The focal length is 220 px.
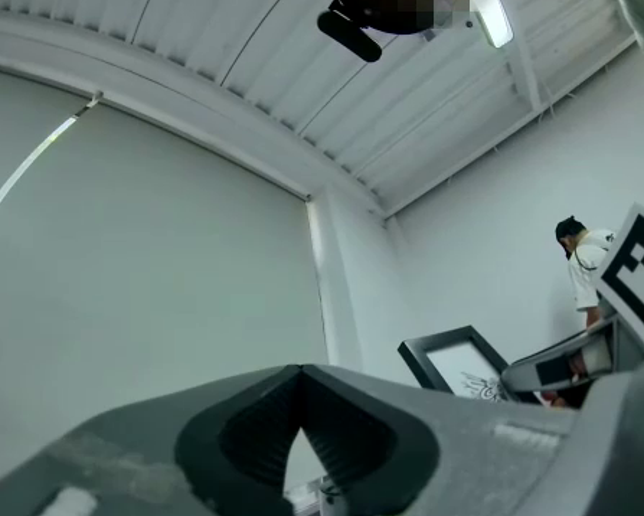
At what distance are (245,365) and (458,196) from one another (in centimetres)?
220.4

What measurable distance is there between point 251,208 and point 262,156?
48.8 cm

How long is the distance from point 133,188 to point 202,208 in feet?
1.204

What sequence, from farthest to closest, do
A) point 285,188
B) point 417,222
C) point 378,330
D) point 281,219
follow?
point 417,222, point 285,188, point 281,219, point 378,330

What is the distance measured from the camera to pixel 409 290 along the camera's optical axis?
2.002 m

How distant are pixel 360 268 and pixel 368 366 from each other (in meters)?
0.652

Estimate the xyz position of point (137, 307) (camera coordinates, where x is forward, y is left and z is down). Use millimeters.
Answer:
(614, 664, 189)

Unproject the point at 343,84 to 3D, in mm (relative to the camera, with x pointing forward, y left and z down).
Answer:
(1268, -183, -1195)

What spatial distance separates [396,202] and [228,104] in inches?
69.54

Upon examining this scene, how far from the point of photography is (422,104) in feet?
4.565

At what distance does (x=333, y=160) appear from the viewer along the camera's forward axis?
1.867m

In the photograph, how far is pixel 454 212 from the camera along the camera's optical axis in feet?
6.238

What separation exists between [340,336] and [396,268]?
1067 mm

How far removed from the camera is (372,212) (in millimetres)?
2267

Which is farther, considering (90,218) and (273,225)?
(273,225)

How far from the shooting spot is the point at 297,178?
1711mm

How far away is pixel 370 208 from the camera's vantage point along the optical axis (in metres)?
2.211

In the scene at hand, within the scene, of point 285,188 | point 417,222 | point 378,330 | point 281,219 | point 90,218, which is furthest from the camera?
point 417,222

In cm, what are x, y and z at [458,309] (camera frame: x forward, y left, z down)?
(166.3, -113.5, 41.9)

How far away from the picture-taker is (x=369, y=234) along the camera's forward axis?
6.326ft

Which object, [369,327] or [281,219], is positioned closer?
[369,327]

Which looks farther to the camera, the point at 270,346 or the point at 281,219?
the point at 281,219

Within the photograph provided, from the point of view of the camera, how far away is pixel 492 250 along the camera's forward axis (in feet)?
5.233
